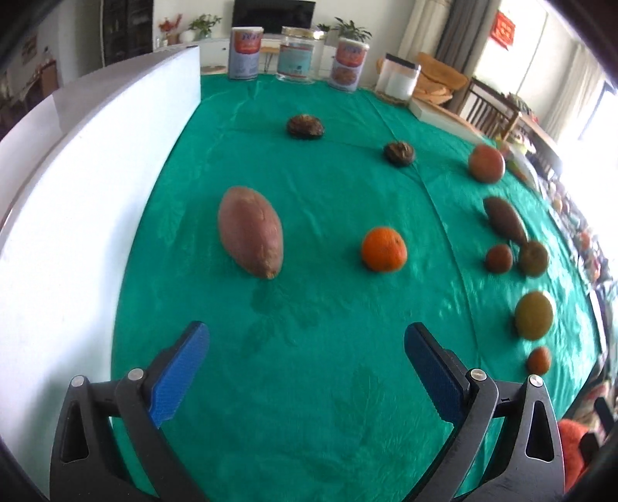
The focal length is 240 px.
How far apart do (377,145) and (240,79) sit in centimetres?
31.7

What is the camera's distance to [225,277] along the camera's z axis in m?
0.147

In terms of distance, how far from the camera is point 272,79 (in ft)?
1.287

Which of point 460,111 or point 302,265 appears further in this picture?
point 460,111

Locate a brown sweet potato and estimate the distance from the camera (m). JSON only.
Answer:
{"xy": [251, 231], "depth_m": 0.131}

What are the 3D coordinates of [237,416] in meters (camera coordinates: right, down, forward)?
(-0.037, 0.086, 0.103)

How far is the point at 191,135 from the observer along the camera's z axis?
233 millimetres

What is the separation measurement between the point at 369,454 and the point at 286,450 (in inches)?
1.89

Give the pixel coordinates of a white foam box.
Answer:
(77,185)

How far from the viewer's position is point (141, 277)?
0.440ft

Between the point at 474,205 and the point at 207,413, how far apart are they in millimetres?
352

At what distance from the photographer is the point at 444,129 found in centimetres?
41.2

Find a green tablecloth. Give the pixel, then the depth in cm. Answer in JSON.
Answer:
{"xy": [332, 371], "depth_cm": 12.6}

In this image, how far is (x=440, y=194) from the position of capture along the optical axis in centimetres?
24.8

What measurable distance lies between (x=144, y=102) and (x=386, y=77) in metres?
0.476

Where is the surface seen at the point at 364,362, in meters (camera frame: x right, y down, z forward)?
(0.035, 0.065, 0.131)

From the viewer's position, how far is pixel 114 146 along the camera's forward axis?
0.105 meters

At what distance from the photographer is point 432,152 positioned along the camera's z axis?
315mm

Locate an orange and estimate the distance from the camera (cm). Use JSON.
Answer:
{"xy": [383, 249], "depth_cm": 15.3}

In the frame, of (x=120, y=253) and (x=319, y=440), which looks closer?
(x=319, y=440)

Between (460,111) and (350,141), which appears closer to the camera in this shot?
(350,141)
